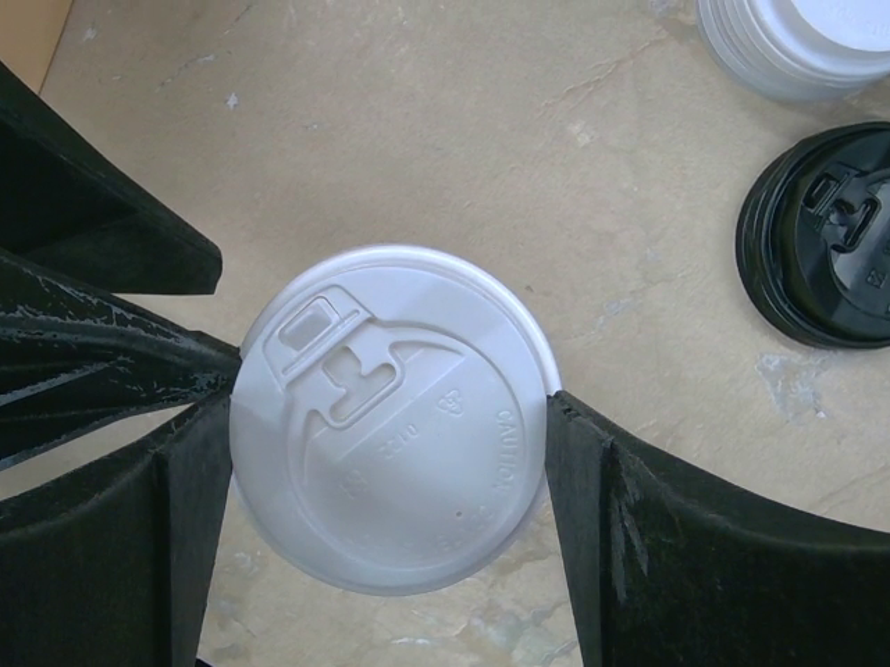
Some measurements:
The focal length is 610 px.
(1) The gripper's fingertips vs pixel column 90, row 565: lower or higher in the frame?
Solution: In the frame, the gripper's fingertips appear higher than pixel column 90, row 565.
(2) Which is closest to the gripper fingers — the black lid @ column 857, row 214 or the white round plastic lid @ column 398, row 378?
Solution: Go with the white round plastic lid.
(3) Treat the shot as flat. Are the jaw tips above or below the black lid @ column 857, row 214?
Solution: The jaw tips appear below the black lid @ column 857, row 214 in the shot.
